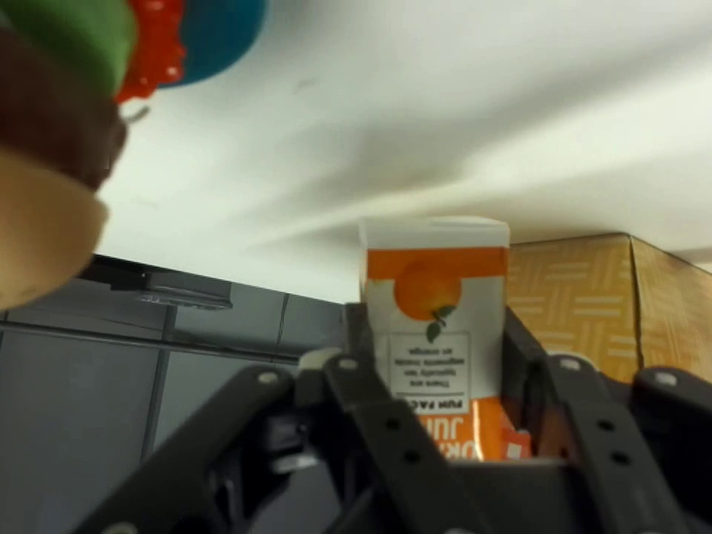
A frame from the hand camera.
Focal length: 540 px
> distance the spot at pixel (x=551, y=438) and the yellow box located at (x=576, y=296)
I'd say 12.6 cm.
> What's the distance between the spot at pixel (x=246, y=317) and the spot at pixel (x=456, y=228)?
Around 257.9 cm.
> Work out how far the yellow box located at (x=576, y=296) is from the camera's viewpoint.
Close to 22.6 cm.
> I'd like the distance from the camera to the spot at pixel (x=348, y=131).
Looks like 15.6 cm.
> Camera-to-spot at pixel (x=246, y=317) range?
That's 265.1 cm.
